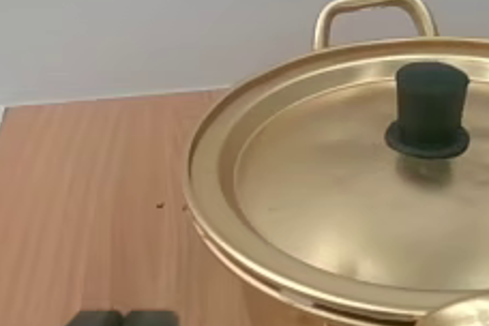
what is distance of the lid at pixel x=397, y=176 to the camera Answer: 26.2cm.
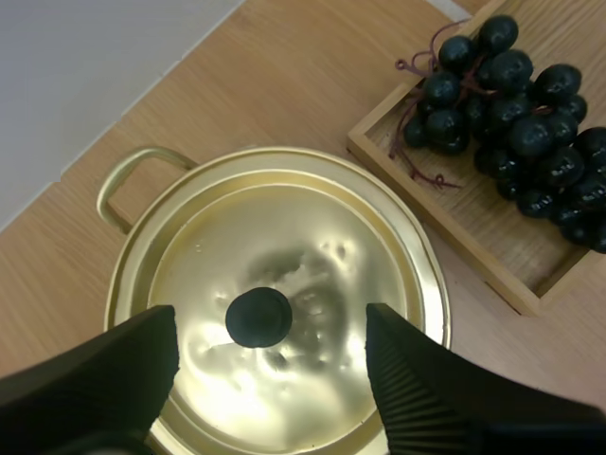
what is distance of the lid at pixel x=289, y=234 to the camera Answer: 18.7cm.
